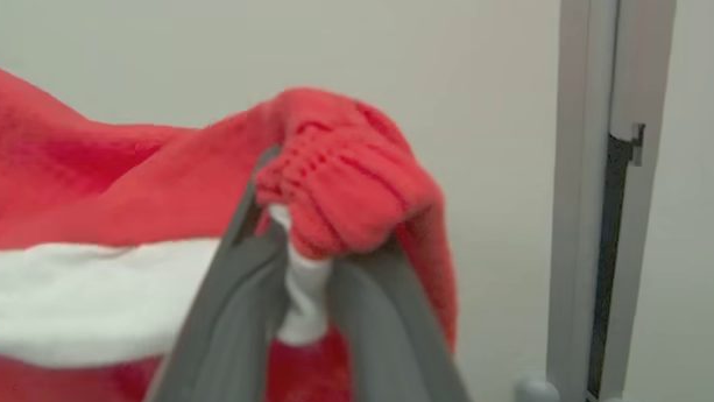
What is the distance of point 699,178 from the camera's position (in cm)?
41.9

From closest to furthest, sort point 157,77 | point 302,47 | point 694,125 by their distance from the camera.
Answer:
point 694,125, point 302,47, point 157,77

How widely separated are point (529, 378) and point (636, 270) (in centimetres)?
15.9

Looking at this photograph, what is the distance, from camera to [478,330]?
57.9 cm

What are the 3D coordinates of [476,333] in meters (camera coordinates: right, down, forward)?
(0.116, 0.126, 0.583)

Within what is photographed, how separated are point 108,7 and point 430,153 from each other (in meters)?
0.409

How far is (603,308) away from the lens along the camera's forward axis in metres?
0.517

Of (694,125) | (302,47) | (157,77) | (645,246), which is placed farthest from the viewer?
(157,77)

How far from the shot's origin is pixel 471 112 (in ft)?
1.551

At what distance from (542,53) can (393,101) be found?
134 millimetres

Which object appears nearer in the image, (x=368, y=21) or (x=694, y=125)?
(x=694, y=125)

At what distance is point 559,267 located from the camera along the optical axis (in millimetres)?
507

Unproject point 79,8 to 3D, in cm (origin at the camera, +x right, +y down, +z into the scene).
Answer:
(-33.4, -23.2, 64.7)

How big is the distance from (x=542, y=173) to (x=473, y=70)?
0.099 meters

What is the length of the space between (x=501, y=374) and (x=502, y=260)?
0.133 m

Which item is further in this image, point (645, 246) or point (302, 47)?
point (302, 47)

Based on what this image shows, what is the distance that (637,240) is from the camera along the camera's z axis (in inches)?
18.29

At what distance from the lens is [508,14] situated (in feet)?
1.382

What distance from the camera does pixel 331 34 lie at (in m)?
0.500

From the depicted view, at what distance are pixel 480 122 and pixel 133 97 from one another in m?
0.428

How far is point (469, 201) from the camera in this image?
1.689 ft

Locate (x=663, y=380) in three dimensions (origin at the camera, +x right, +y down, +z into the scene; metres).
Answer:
(0.257, 0.149, 0.514)

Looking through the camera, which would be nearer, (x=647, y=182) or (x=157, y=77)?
(x=647, y=182)
